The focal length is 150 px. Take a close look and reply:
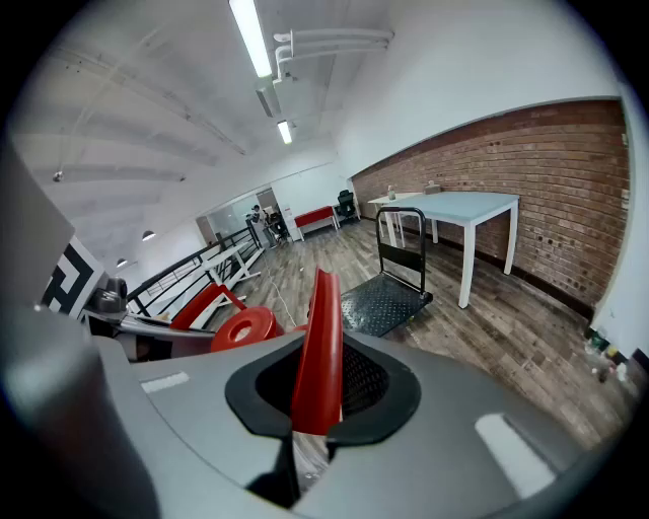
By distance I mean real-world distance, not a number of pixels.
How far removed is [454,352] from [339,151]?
5.215m

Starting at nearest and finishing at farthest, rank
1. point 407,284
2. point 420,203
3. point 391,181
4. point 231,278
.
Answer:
point 407,284
point 420,203
point 391,181
point 231,278

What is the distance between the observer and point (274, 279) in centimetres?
254.5

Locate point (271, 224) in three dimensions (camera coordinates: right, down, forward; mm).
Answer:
(-1934, -1074, 4860)

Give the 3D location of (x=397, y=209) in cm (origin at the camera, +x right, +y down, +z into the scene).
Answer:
(47.8, -33.2, 99.2)

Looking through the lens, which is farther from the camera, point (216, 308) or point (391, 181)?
point (391, 181)

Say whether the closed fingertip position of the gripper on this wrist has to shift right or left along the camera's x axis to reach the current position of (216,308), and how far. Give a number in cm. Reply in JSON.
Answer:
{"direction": "left", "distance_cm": 182.2}

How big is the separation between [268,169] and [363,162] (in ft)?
9.852

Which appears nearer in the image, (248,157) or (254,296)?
(254,296)

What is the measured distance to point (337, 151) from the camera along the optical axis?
433.0 cm

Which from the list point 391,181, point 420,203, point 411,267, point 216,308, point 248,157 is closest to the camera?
point 411,267

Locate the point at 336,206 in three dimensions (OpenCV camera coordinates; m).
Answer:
(0.221, -1.533, 4.499)

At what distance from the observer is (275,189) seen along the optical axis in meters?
4.418

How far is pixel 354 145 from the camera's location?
306.2 centimetres

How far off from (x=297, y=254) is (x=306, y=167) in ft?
9.590

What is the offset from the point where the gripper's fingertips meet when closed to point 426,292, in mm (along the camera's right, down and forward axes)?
(733, 216, 900)

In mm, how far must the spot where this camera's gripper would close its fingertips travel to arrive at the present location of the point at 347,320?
1048

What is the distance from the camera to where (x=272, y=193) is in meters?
4.944

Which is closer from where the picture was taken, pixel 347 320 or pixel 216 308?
pixel 347 320

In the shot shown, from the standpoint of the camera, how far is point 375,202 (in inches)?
89.89

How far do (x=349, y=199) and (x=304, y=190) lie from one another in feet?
4.851

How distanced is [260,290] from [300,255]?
121.4cm

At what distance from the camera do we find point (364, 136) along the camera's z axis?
2.488m

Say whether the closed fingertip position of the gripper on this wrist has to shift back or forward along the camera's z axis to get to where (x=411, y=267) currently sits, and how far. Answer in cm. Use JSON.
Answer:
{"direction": "forward", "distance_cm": 90.0}

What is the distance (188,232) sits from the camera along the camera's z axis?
4.294 meters

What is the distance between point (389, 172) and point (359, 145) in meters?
1.072

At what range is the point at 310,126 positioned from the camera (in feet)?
11.408
